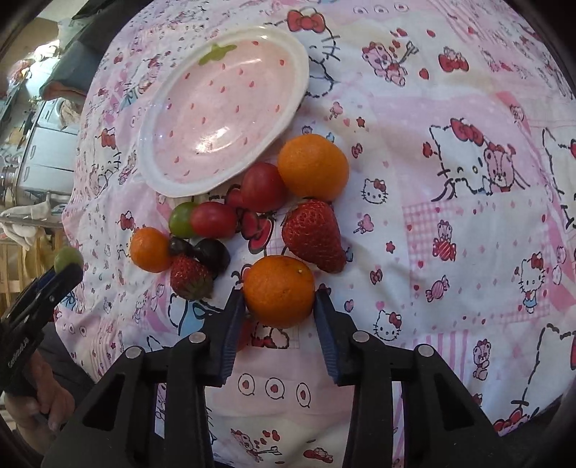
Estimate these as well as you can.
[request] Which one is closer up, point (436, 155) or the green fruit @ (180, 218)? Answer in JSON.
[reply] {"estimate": "point (436, 155)"}
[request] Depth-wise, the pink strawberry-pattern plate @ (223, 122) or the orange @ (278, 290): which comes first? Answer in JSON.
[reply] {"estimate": "orange"}
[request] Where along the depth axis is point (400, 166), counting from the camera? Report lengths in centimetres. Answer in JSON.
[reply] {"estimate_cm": 11.5}
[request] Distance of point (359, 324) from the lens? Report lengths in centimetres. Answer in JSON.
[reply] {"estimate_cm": 11.5}
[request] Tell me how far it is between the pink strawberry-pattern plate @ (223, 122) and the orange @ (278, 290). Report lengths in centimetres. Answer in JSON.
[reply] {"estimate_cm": 16.7}
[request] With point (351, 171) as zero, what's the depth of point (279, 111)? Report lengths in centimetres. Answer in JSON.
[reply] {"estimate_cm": 2.2}
